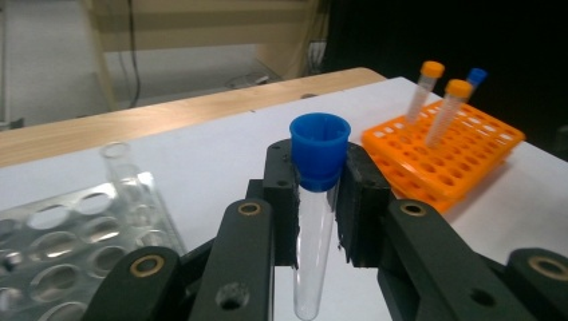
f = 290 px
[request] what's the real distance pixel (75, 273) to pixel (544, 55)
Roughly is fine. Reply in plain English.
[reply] The estimated distance from pixel (544, 55) to pixel (75, 273) is 1.21 m.
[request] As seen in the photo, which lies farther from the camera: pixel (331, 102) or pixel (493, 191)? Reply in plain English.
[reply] Between pixel (493, 191) and pixel (331, 102), the one that lies farther from the camera is pixel (331, 102).
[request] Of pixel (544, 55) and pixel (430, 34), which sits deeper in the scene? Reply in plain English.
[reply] Between pixel (430, 34) and pixel (544, 55), the one that lies farther from the camera is pixel (430, 34).
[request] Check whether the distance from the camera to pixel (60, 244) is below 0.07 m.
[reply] no
